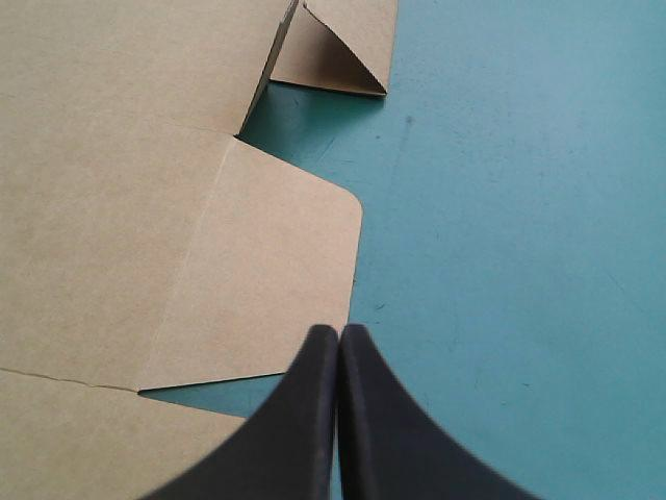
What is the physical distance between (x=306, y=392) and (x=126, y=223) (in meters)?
0.263

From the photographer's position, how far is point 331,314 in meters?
0.295

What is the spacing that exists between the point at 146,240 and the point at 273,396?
0.815ft

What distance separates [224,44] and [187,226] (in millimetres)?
214

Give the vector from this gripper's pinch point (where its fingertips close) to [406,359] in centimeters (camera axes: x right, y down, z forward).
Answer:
(4.0, 4.1, 15.9)

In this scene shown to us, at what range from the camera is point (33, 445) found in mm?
233

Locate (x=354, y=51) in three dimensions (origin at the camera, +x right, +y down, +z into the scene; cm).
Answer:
(1.8, -13.9, 41.2)

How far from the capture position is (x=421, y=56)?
0.488 metres

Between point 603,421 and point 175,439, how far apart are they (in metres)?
0.217

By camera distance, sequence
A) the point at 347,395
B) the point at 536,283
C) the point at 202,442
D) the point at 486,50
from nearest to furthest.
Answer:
the point at 347,395 → the point at 202,442 → the point at 536,283 → the point at 486,50

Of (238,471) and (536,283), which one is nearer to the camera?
(238,471)

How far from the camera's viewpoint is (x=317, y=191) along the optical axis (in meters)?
0.357

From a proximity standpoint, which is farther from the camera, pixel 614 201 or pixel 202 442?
pixel 614 201

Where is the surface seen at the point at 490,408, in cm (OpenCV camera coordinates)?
(8.3, 9.5, 26.9)

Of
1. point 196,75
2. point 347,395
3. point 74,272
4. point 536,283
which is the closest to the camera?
point 347,395

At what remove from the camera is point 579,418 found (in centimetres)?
27.1

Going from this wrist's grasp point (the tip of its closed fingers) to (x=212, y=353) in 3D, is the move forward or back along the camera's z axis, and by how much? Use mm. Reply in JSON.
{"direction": "forward", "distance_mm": 149}

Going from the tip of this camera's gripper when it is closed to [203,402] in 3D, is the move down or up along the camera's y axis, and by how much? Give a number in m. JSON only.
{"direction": "down", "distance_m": 0.055}

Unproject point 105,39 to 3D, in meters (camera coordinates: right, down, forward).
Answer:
(-0.193, -0.160, 0.444)

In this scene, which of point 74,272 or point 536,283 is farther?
point 536,283

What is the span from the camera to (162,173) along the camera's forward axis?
1.146 ft

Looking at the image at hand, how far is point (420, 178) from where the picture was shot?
0.378 m

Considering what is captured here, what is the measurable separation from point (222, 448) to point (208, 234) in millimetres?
258

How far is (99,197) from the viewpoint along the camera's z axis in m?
0.329

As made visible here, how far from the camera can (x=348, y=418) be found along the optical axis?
0.092m

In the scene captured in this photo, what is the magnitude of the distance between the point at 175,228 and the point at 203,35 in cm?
22.7

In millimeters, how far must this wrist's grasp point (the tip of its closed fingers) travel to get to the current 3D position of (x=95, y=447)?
171
